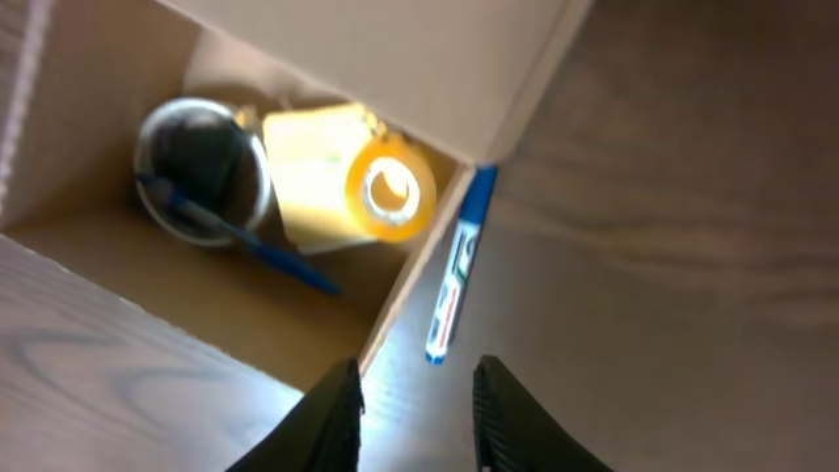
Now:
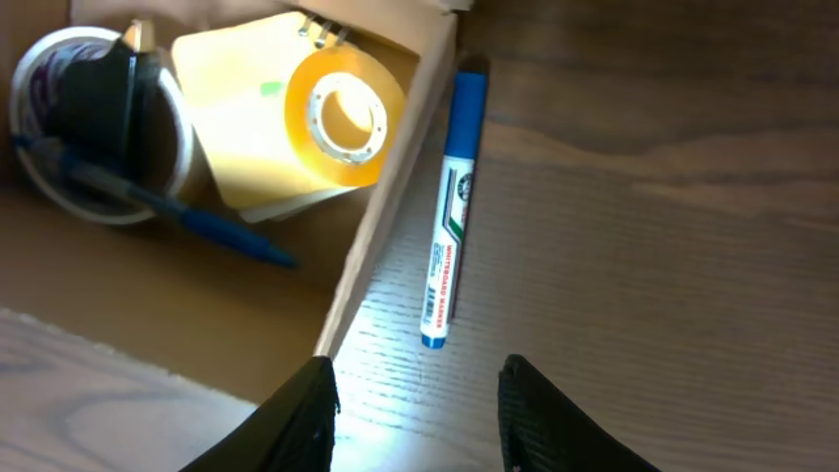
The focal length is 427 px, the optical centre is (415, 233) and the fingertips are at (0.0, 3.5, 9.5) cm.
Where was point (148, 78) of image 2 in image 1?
[244, 143]
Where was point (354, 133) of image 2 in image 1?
[393, 199]
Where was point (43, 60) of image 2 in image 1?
[167, 121]
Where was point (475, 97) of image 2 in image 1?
[487, 179]
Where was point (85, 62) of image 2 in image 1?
[199, 128]
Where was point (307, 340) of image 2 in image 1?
[338, 350]
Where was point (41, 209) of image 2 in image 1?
[146, 226]
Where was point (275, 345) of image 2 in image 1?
[315, 350]
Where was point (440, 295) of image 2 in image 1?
[444, 323]
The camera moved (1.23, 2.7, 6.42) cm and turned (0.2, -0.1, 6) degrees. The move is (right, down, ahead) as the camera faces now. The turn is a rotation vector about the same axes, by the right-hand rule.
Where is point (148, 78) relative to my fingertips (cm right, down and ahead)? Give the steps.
Same point in image 1: (244, 143)
Lens distortion: small
Corrected for the turn = (244, 143) rotated by (-0.2, 0.1, -6) degrees = (237, 163)
Shift in x = 237 - 148 = 89 px
Pixels from centre = 237 - 415 = -178 px
Depth = (focal length * move right - pixels from centre * move ahead) / shift = (427 * 1.23 - (-178) * 6.42) / 89 = (525.21 - (-1142.76)) / 89 = 1667.97 / 89 = 18.7 cm
Right of the camera ~ -11.8 cm
Down from the camera ~ -6.9 cm
Offset = (right, down, depth) - fingertips = (-11.8, -6.9, 18.7) - (0.0, 3.5, 9.5) = (-11.8, -10.4, 9.2) cm
Would closing now pinch that exact spot? no
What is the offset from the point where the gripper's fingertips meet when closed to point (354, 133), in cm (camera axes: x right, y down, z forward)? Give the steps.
Same point in image 1: (393, 199)
Lens distortion: small
Corrected for the turn = (393, 199) rotated by (-0.2, 0.1, -6) degrees = (390, 203)
Shift in y = 203 - 133 = 70 px
Pixels from centre = 203 - 233 = -30 px
Depth = (focal length * move down - pixels from centre * move ahead) / shift = (427 * 2.7 - (-30) * 6.42) / 70 = (1152.9 - (-192.6)) / 70 = 1345.5 / 70 = 19.2 cm
Right of the camera = (x - centre x) * depth / focal length = (354 - 415) * 19.2 / 427 = -2.7 cm
Down from the camera = (y - centre y) * depth / focal length = (133 - 233) * 19.2 / 427 = -4.5 cm
Offset = (right, down, depth) - fingertips = (-2.7, -4.5, 19.2) - (0.0, 3.5, 9.5) = (-2.7, -8.0, 9.7) cm
Would closing now pinch that exact spot? no
